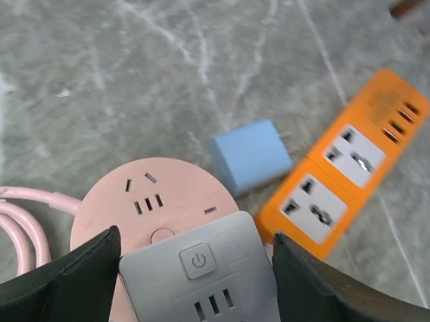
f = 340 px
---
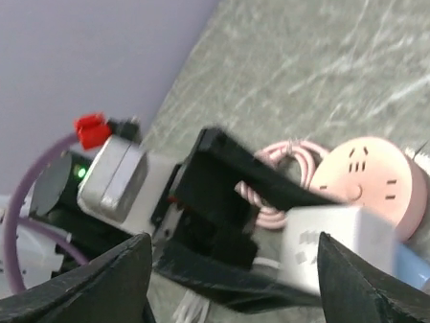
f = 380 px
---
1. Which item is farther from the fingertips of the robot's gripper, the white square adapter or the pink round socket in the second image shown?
the pink round socket
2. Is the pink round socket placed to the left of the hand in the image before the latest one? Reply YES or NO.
YES
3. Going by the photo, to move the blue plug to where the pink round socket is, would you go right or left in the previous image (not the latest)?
left
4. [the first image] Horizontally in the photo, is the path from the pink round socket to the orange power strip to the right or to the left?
right
